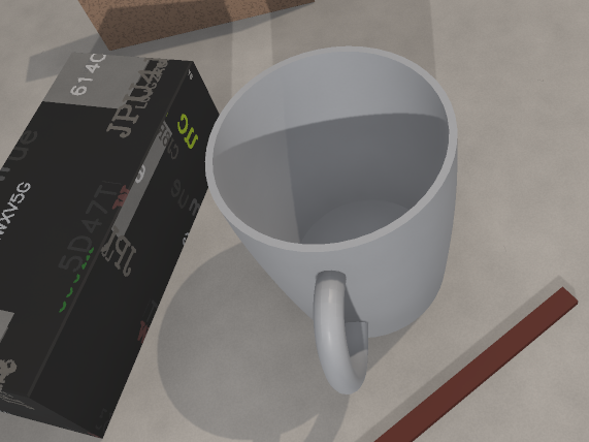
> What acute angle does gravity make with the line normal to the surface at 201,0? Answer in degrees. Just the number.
90
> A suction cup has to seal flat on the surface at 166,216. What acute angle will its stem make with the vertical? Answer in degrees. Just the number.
90
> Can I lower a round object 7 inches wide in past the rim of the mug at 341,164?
No.
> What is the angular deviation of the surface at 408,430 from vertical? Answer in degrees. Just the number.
90
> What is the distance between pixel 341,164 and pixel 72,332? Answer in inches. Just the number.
5
